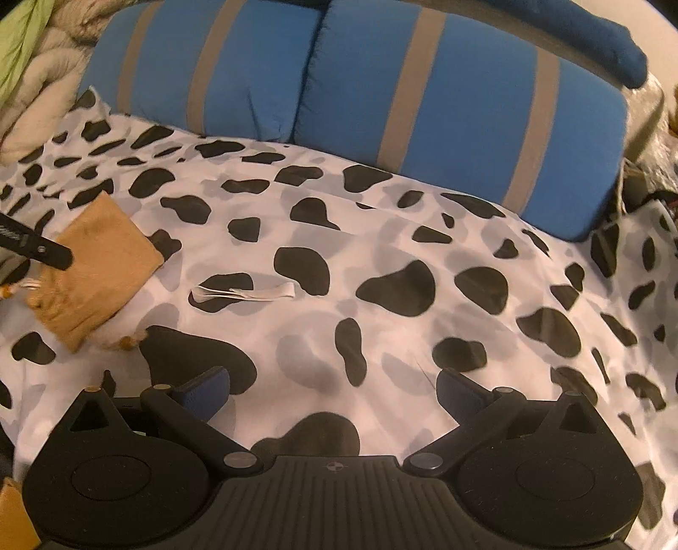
> Please tell me the depth of the surface at (x=431, y=274) as seen from the camera. (Unit: mm)
328 mm
> What's the z-distance of the surface at (x=255, y=420) from the camera in mm?
203 mm
> What distance separates the surface at (x=606, y=340) from the camera in mm?
299 mm
